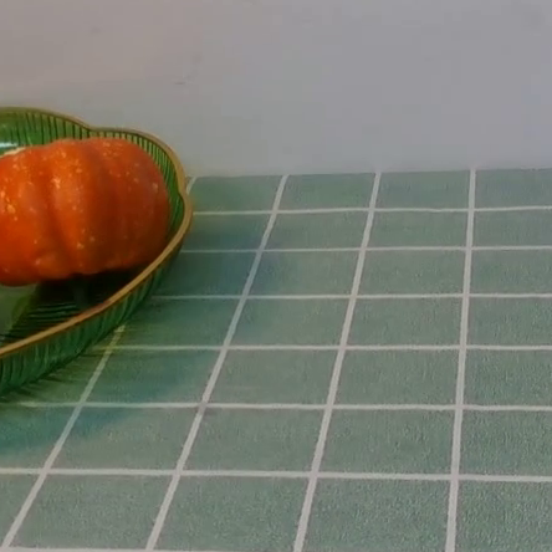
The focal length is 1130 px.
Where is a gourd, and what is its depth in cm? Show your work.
Location: (65, 202)
Opposite edges: (53, 142), (75, 276)
Size in pixels = √((75 - 53)² + (276 - 142)²) = 136 px
Actual size ≈ 5.5 cm
Depth = focal length · actual size / size in pixels = 1130 · 5.5 / 136 = 45.7 cm
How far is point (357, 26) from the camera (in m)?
0.556
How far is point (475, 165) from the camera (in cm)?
59.6
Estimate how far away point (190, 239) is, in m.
0.552
